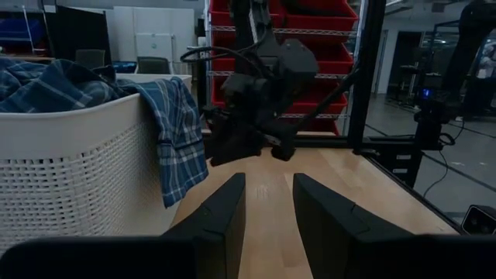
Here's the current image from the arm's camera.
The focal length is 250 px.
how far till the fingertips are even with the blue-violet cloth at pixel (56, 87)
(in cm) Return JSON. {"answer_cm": 8.6}
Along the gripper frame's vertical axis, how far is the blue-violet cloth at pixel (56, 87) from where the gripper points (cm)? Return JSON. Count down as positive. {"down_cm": -3.1}
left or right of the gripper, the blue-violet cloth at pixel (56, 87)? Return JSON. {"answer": "left"}
